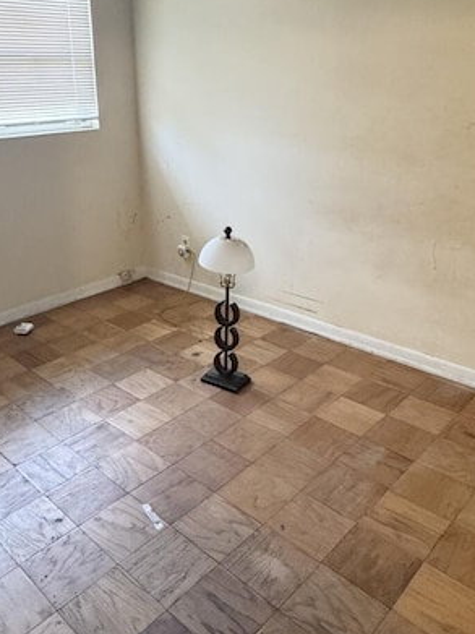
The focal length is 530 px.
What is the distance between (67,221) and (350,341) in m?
1.93

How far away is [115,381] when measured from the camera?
105 inches

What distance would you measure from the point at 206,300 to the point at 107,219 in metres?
0.90

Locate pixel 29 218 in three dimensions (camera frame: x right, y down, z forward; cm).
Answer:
(-133, -64, 319)

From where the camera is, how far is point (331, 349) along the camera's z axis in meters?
3.03

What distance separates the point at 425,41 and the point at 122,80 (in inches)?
78.9

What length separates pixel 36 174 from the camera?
3136 millimetres

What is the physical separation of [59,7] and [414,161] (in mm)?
2275

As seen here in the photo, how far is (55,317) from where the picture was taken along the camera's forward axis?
11.1ft

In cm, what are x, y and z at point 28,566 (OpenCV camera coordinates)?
(-66, 75, 169)

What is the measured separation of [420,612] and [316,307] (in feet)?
5.73

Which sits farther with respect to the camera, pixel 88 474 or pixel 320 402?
pixel 320 402

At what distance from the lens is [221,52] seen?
9.78 feet

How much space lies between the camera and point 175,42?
3.17 meters

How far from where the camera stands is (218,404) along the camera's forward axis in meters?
2.51

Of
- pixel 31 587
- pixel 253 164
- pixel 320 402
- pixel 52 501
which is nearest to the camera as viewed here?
pixel 31 587

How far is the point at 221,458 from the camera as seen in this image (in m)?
2.17

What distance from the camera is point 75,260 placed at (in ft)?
11.6

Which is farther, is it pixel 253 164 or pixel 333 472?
pixel 253 164

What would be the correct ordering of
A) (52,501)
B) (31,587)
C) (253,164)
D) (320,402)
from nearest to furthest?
1. (31,587)
2. (52,501)
3. (320,402)
4. (253,164)

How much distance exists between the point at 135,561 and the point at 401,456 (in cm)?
109

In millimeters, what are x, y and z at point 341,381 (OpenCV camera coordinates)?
(474, 284, 2726)

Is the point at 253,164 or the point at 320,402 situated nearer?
the point at 320,402
